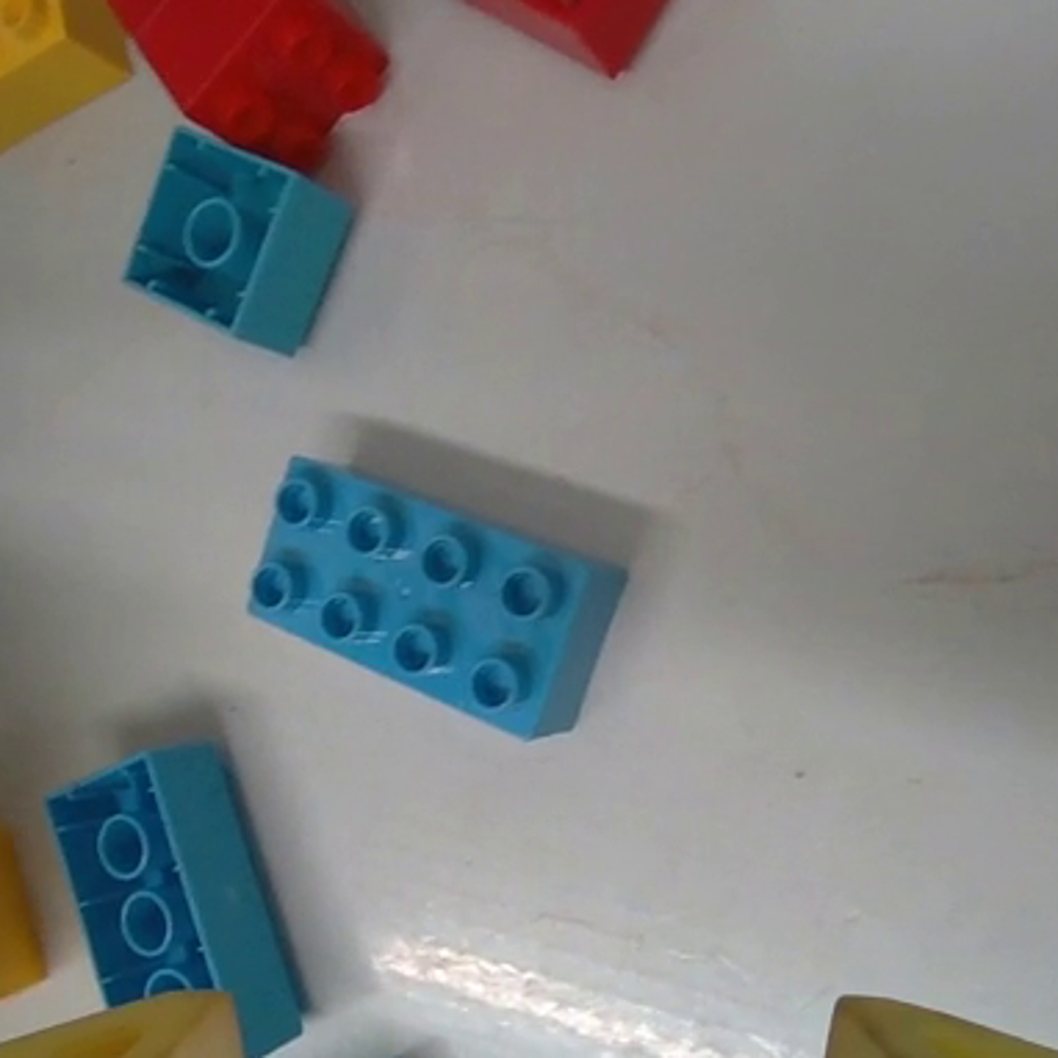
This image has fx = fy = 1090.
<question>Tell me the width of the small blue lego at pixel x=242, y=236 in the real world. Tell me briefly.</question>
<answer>The breadth of the small blue lego at pixel x=242, y=236 is about 0.037 m.</answer>
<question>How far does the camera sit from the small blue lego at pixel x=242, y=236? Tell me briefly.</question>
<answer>The small blue lego at pixel x=242, y=236 sits 0.202 m from the camera.</answer>
